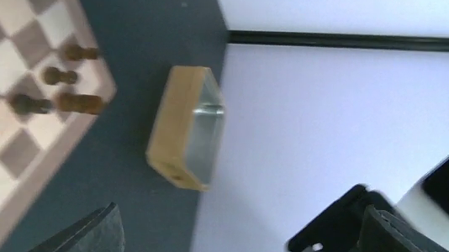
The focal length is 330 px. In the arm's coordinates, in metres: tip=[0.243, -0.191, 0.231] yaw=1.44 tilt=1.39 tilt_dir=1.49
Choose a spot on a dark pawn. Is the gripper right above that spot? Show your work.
Dark pawn: at (23, 104)
Where the gripper would land: left of the picture
Gap right in the picture ≈ 0.113 m
Gap up in the picture ≈ -0.019 m
Picture right, in the arm's axes = (cos(yaw), sin(yaw)) = (cos(1.44), sin(1.44)) = (0.130, 0.991)
Picture up, in the arm's axes = (-sin(yaw), cos(yaw)) = (-0.991, 0.130)
Move = gap right · picture right + gap up · picture up = 0.113 · (0.130, 0.991) + (-0.019) · (-0.991, 0.130) = (0.034, 0.110) m
New position = tip + move = (0.243, -0.191) + (0.034, 0.110) = (0.277, -0.081) m
Length of the move = √(0.034² + 0.110²) = 0.115 m
Lined up (within 0.02 m)? 0.115 ≥ 0.02, so no
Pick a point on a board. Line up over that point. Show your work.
Board: at (26, 13)
Where the gripper would land: left of the picture
Gap right in the picture ≈ 0.144 m
Gap up in the picture ≈ 0.042 m
Picture right, in the arm's axes = (cos(yaw), sin(yaw)) = (cos(1.44), sin(1.44)) = (0.130, 0.991)
Picture up, in the arm's axes = (-sin(yaw), cos(yaw)) = (-0.991, 0.130)
Move = gap right · picture right + gap up · picture up = 0.144 · (0.130, 0.991) + 0.042 · (-0.991, 0.130) = (-0.023, 0.148) m
New position = tip + move = (0.243, -0.191) + (-0.023, 0.148) = (0.220, -0.043) m
Length of the move = √((-0.023)² + 0.148²) = 0.150 m
Lined up before moving (within 0.02 m)? 0.150 ≥ 0.02, so no
